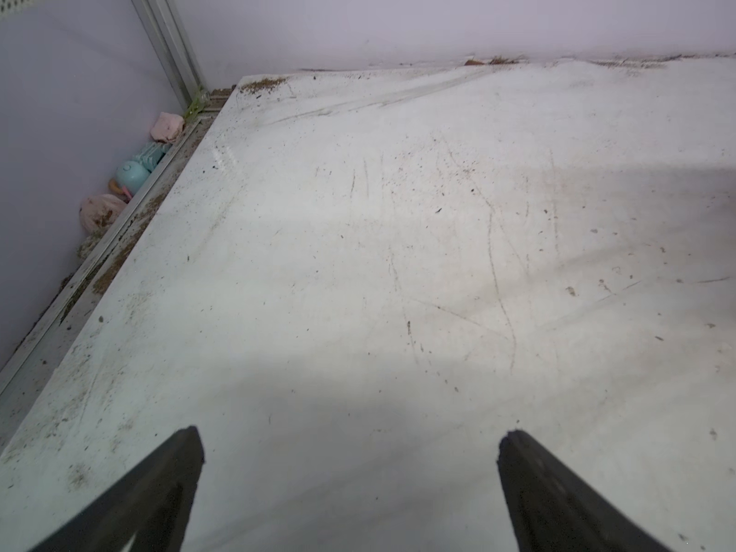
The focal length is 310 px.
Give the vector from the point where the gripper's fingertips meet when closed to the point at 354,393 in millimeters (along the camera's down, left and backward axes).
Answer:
(7, 3, -63)

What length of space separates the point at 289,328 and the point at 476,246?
0.130 m

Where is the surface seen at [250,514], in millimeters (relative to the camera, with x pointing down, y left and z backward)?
(96, 51, -133)

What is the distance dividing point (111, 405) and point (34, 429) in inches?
1.55

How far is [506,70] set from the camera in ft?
1.119

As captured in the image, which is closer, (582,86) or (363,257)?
(363,257)

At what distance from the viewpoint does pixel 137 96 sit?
1.085 feet

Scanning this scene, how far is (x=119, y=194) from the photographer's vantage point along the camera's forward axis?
0.300 m

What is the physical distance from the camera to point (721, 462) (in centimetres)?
13.7

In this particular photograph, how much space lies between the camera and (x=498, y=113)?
29.5 centimetres

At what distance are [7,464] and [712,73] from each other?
1.967 ft

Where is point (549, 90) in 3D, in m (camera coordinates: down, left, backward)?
(-0.171, -0.179, -0.312)

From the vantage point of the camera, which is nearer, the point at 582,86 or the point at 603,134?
the point at 603,134

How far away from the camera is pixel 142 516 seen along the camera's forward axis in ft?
0.226

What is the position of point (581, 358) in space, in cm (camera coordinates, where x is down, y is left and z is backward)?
(3.9, -10.8, -16.4)

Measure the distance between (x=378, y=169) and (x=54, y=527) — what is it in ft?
0.887

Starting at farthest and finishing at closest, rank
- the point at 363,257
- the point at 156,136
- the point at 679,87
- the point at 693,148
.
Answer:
the point at 156,136
the point at 679,87
the point at 693,148
the point at 363,257

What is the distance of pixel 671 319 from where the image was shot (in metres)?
0.173

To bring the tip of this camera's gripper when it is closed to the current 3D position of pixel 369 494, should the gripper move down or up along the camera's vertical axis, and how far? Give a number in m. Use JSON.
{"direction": "down", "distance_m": 0.039}

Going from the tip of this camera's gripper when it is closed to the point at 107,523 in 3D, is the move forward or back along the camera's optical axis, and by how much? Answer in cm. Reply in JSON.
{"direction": "back", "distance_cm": 3.6}

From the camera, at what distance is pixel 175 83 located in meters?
0.377

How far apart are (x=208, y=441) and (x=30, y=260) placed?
23.0 cm

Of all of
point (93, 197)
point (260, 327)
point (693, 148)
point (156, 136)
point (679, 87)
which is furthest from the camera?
point (156, 136)

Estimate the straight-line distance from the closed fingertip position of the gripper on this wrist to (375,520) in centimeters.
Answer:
5.8

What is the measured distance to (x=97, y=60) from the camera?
285 mm

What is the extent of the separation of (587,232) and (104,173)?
423 mm
